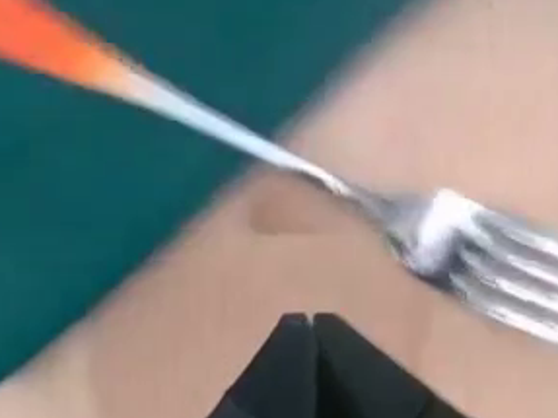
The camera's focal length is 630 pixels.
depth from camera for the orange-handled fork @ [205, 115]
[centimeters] ~15.9 centimeters.
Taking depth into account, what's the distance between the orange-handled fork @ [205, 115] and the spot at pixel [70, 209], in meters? ~0.043 meters.
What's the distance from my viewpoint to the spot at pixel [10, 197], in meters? ~0.163 meters.
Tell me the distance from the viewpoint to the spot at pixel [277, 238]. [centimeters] ~15.9 centimeters.
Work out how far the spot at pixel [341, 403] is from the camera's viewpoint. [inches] ~3.0 inches.
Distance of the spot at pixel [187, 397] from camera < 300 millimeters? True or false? True.
